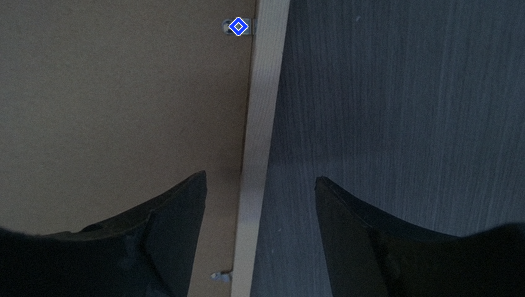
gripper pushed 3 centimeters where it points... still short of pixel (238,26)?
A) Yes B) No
A)
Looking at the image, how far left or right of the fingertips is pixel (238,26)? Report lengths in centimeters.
1.1 centimeters to the left
